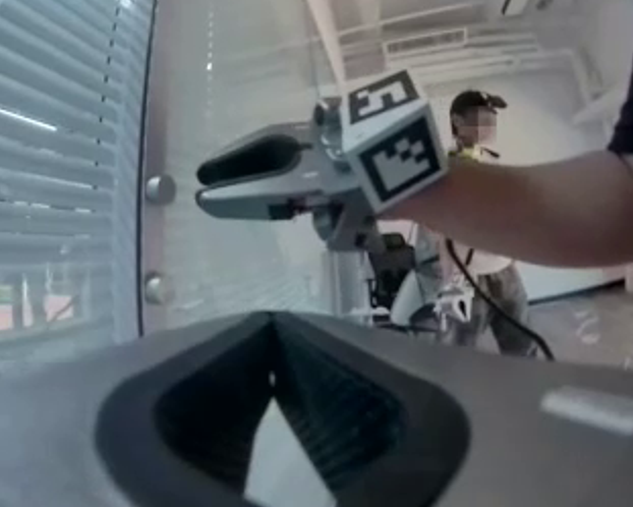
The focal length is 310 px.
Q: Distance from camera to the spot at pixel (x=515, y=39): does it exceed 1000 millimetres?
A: yes
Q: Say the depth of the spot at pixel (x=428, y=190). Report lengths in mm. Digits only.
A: 258
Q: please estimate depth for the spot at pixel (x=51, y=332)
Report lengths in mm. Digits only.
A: 187
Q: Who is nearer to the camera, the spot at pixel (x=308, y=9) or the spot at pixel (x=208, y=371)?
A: spot at pixel (x=208, y=371)
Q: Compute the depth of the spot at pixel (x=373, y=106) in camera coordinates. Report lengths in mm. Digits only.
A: 203
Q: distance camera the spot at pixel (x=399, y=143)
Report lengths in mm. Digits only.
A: 196
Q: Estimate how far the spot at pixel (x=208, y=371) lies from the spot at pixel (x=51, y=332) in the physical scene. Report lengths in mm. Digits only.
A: 203
